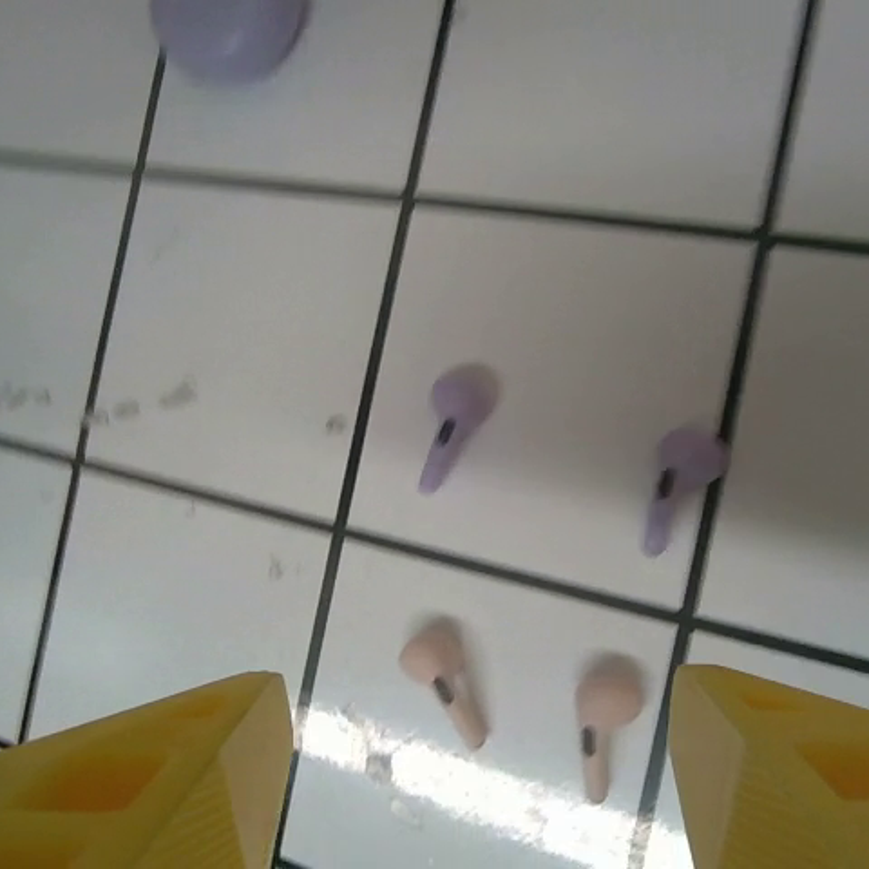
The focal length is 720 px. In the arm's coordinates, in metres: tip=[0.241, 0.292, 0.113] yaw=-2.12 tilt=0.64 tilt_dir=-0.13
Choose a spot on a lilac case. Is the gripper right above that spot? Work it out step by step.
Lilac case: at (230, 28)
Going straight down, the gripper lands at: (588, 610)
Error right in the picture ≈ -0.095 m
Error up in the picture ≈ 0.171 m
Picture right, in the arm's axes = (cos(yaw), sin(yaw)) = (cos(-2.12), sin(-2.12)) = (-0.522, -0.853)
Picture up, in the arm's axes = (-sin(yaw), cos(yaw)) = (0.853, -0.522)
Move = error right · picture right + error up · picture up = -0.095 · (-0.522, -0.853) + 0.171 · (0.853, -0.522) = (0.195, -0.008) m
New position = tip + move = (0.241, 0.292) + (0.195, -0.008) = (0.436, 0.284) m
Length of the move = √(0.195² + (-0.008)²) = 0.195 m
Lined up (within 0.02 m)? 0.195 ≥ 0.02, so no
